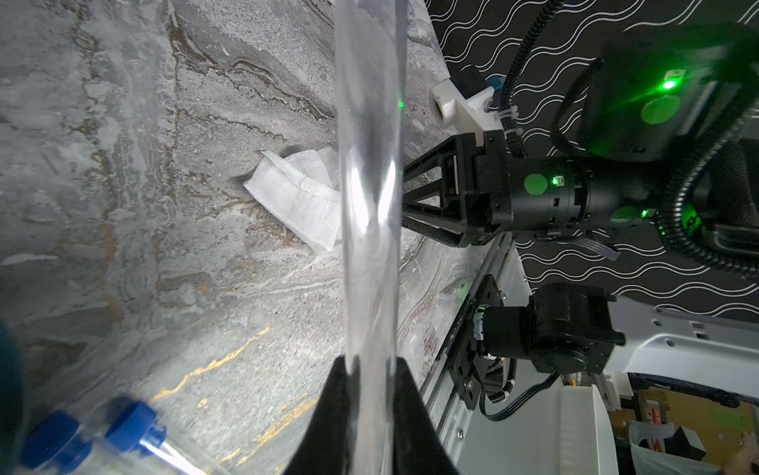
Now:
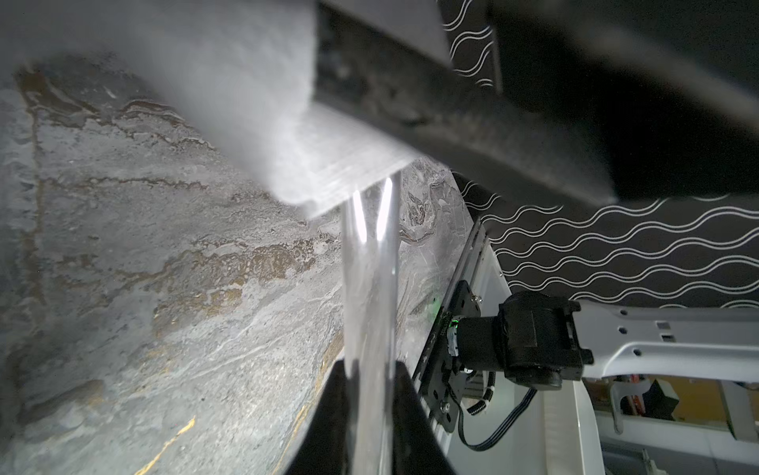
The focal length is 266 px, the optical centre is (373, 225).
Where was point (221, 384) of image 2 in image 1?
[289, 304]
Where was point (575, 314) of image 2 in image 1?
[610, 303]
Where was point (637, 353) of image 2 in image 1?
[669, 343]
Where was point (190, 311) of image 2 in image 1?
[270, 238]
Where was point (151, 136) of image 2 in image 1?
[250, 90]
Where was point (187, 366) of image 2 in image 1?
[266, 282]
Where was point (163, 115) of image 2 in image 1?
[260, 75]
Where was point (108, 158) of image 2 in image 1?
[221, 102]
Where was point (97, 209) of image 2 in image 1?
[212, 140]
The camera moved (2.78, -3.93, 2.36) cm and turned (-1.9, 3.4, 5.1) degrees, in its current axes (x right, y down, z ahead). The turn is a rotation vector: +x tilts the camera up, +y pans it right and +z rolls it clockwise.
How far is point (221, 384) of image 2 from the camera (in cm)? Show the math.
Match in image 1: (289, 304)
Lens distortion: small, but non-square pixels can throw off triangulation
Depth by eye ≈ 16.4 cm
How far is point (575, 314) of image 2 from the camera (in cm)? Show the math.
Match in image 1: (610, 303)
Lens distortion: small
With the camera's turn undone = (610, 303) rotated by (1.9, -3.4, -5.1) degrees = (587, 271)
Disparity in y = 271 - 314 = -43 px
Pixels from centre = 271 - 225 = 46 px
Depth = (focal length × move down - pixels from centre × move ahead) / disparity = (266 × (-3.93) - 46 × 2.36) / (-43) = (-1045.38 - 108.56) / (-43) = -1153.94 / (-43) = 26.8 cm
